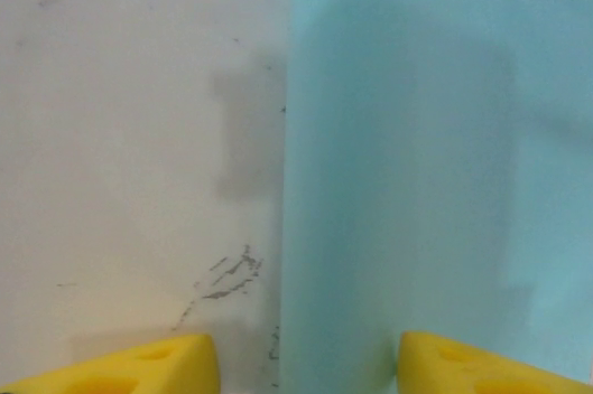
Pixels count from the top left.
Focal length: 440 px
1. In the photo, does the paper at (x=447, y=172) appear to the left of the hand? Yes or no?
No.
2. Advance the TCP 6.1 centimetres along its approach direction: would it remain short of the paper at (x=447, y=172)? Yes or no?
No.
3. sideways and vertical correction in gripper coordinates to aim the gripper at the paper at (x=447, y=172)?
Right 3.3 centimetres / up 3.2 centimetres.
